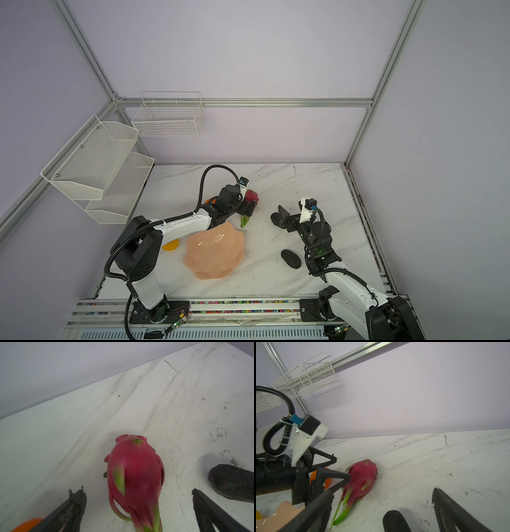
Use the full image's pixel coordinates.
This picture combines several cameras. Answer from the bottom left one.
How far in the gripper's pointing direction does the waxy magenta dragon fruit at <135, 470> lie beyond the fingertips?
A) 47 mm
B) 67 mm
=> A
Compute the lateral displacement of the waxy magenta dragon fruit at <135, 470> from the center of the fingertips.
=> left by 5 mm
